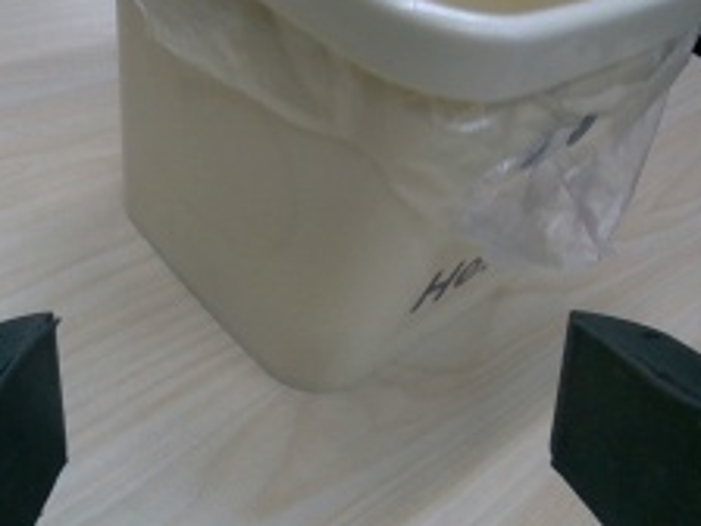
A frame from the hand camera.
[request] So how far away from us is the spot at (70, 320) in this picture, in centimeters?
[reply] That's 24.7cm.
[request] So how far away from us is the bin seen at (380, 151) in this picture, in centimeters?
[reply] That's 17.0cm.
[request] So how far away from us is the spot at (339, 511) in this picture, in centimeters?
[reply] That's 22.5cm.
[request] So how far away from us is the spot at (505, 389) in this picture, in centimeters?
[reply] That's 28.3cm.
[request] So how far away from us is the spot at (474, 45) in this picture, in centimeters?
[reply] That's 14.8cm.
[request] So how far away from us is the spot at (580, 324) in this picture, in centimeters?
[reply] That's 9.5cm.
